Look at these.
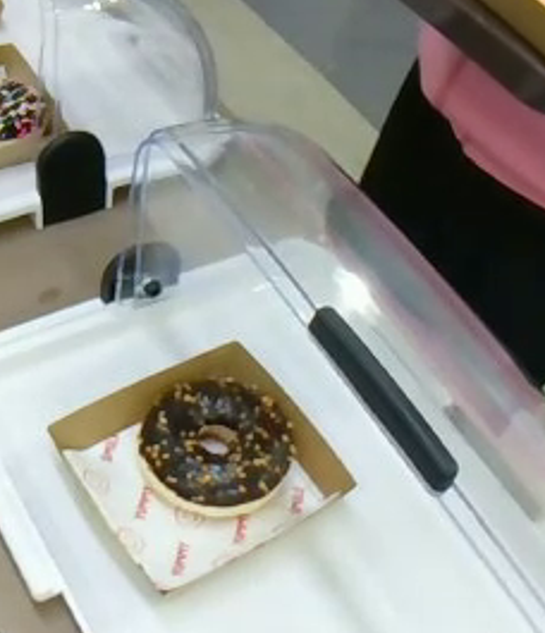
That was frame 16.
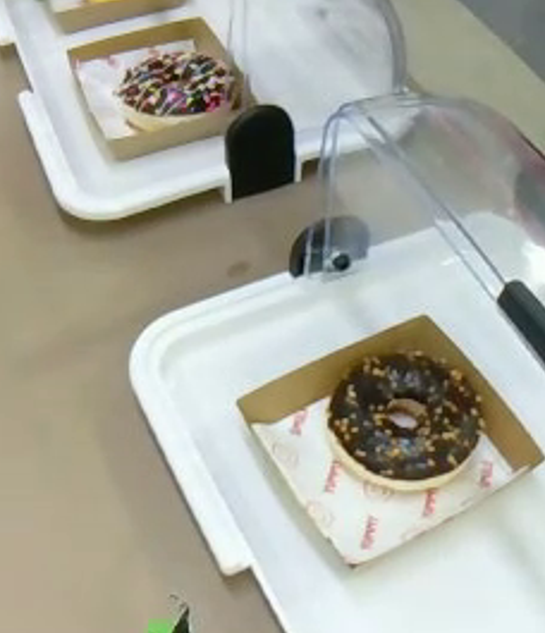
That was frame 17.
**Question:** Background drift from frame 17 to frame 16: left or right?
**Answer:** Left

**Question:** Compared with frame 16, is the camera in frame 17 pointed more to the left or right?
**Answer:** Left

